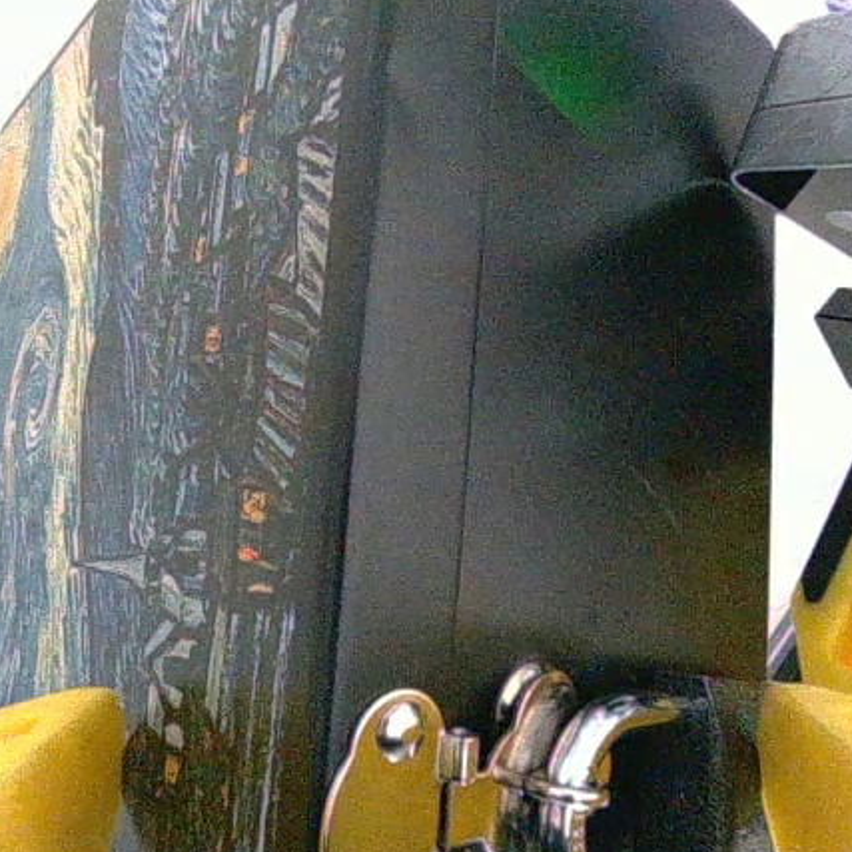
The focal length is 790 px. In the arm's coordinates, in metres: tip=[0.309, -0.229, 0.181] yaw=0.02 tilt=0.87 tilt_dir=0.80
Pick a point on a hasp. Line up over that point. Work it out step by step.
Hasp: at (380, 781)
Going straight down, the gripper lands at: (440, 730)
Gap right in the picture ≈ -0.018 m
Gap up in the picture ≈ 0.000 m
Picture right, in the arm's axes = (cos(yaw), sin(yaw)) = (cos(0.02), sin(0.02)) = (1.000, 0.020)
Picture up, in the arm's axes = (-sin(yaw), cos(yaw)) = (-0.020, 1.000)
Move = gap right * picture right + gap up * picture up = -0.018 * (1.000, 0.020) + 0.000 * (-0.020, 1.000) = (-0.018, 0.000) m
Target = tip + move = (0.309, -0.229) + (-0.018, 0.000) = (0.291, -0.229) m
Distance to move = sqrt((-0.018)^2 + 0.000^2) = 0.018 m
Lined up before the move (within 0.02 m)? 0.018 < 0.02, so yes
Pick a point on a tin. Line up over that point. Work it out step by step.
Tin: at (565, 352)
Going straight down, the gripper lands at: (440, 730)
Gap right in the picture ≈ 0.007 m
Gap up in the picture ≈ 0.044 m
Picture right, in the arm's axes = (cos(yaw), sin(yaw)) = (cos(0.02), sin(0.02)) = (1.000, 0.020)
Picture up, in the arm's axes = (-sin(yaw), cos(yaw)) = (-0.020, 1.000)
Move = gap right * picture right + gap up * picture up = 0.007 * (1.000, 0.020) + 0.044 * (-0.020, 1.000) = (0.006, 0.044) m
Target = tip + move = (0.309, -0.229) + (0.006, 0.044) = (0.315, -0.185) m
Distance to move = sqrt(0.006^2 + 0.044^2) = 0.044 m
Lined up before the move (within 0.02 m)? 0.044 >= 0.02, so no
